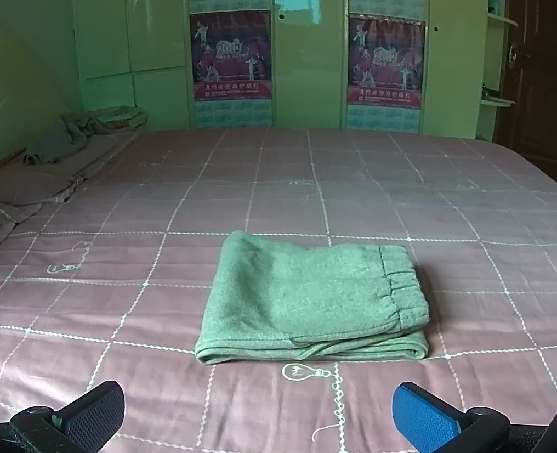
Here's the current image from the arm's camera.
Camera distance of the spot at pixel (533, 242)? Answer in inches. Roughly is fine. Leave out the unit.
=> 32
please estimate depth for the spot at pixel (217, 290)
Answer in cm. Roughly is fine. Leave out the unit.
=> 55
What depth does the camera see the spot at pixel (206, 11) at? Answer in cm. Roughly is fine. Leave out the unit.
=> 185
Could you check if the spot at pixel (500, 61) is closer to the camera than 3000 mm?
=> Yes
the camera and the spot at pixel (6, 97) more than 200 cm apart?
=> No
